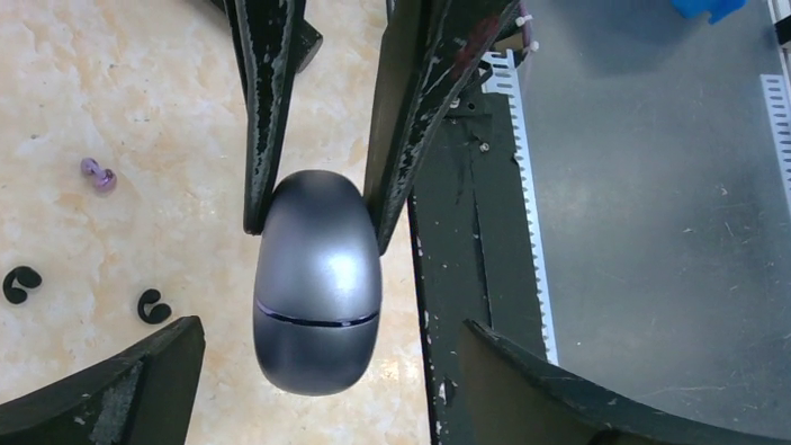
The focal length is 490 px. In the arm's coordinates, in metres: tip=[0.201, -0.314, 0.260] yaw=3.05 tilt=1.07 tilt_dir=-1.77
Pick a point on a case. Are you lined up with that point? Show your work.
Case: at (315, 294)
Spot straight below the gripper: (326, 333)
Gap right in the picture ≈ -0.013 m
Gap up in the picture ≈ 0.004 m
Picture right, in the arm's axes = (cos(yaw), sin(yaw)) = (cos(3.05), sin(3.05)) = (-0.996, 0.091)
Picture up, in the arm's axes = (-sin(yaw), cos(yaw)) = (-0.091, -0.996)
Move = gap right × picture right + gap up × picture up = -0.013 × (-0.996, 0.091) + 0.004 × (-0.091, -0.996) = (0.013, -0.005) m
Goal = tip + move = (0.201, -0.314) + (0.013, -0.005) = (0.214, -0.319) m
Length of the move = √(0.013² + (-0.005)²) = 0.014 m
Lined up (within 0.02 m)? 0.014 < 0.02, so yes
